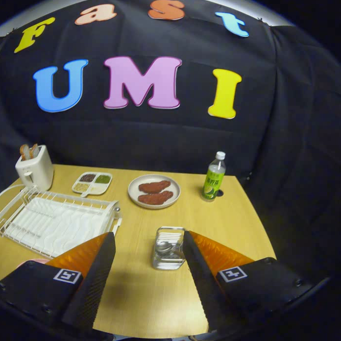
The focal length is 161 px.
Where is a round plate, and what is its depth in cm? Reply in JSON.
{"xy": [133, 191], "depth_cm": 60.9}
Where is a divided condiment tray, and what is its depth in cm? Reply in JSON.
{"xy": [92, 183], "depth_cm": 63.7}
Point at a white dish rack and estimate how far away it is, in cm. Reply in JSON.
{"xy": [54, 218], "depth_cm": 43.9}
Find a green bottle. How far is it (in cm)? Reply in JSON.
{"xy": [214, 178], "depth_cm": 52.2}
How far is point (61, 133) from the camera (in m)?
0.728
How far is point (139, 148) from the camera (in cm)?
78.4
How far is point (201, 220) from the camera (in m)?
0.492
